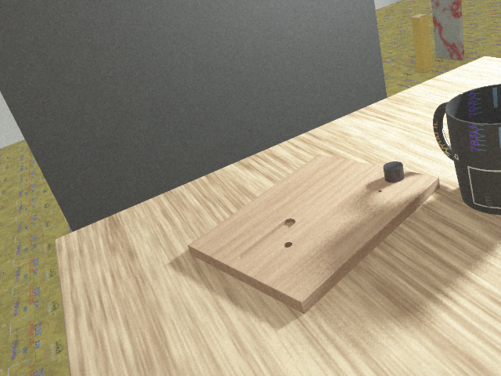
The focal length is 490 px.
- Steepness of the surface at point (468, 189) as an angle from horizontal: 83°
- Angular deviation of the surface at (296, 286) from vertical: 90°
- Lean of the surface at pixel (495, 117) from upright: 5°
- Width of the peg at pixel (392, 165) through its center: 20mm
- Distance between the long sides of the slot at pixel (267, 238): 14mm
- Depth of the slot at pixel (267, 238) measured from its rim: 4mm
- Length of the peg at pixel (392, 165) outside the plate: 15mm
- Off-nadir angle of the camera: 63°
